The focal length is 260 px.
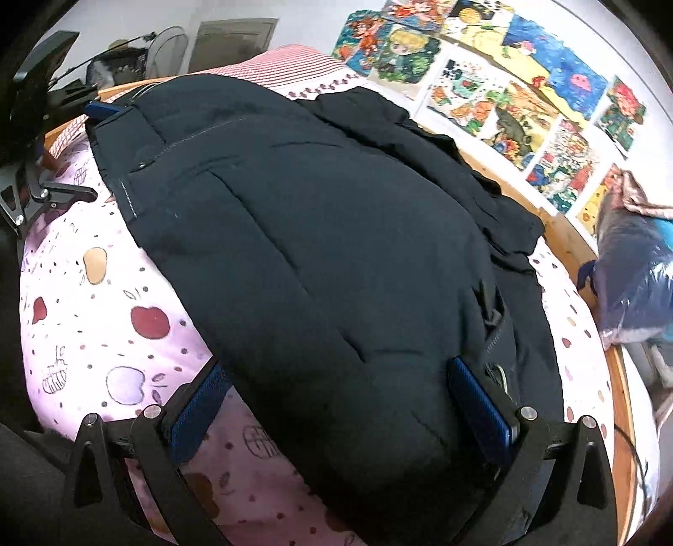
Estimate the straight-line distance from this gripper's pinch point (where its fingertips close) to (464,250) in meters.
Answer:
0.09

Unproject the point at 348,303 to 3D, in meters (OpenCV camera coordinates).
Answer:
(0.004, 0.008, 0.103)

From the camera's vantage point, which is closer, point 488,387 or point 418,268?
point 488,387

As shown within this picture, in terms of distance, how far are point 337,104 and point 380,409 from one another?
1.658 ft

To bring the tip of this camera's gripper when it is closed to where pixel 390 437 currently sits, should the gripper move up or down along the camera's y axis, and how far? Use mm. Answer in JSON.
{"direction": "down", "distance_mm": 20}

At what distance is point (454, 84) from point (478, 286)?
43.70 inches

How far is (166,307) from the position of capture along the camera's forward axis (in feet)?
0.33

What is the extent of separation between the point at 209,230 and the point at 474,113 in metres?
1.15

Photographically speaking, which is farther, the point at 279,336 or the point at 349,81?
the point at 349,81

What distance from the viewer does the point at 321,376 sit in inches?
3.48

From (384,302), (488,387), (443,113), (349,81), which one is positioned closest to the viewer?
(488,387)

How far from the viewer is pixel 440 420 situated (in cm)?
8.8

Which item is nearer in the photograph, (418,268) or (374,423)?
(374,423)

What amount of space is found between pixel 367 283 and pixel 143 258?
0.371 ft

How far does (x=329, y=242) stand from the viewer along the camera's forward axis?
11.1cm

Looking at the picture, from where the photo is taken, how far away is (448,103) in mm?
828

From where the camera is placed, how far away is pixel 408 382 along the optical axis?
0.308 ft

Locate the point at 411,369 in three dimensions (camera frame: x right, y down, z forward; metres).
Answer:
(0.029, 0.035, 0.098)

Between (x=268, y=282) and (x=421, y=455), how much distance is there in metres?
0.09

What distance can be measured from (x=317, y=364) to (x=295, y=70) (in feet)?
2.03

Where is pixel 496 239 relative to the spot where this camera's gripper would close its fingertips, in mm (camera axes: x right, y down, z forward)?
(206, -95, 167)

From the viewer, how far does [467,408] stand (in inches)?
3.33

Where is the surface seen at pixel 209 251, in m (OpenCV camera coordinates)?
(-0.053, -0.013, 0.098)

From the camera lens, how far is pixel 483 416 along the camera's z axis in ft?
0.23

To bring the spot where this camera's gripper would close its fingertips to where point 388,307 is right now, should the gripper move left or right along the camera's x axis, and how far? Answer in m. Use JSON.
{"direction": "right", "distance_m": 0.019}

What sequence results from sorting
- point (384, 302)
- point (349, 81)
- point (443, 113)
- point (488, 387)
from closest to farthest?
point (488, 387), point (384, 302), point (349, 81), point (443, 113)

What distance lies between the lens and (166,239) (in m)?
0.10
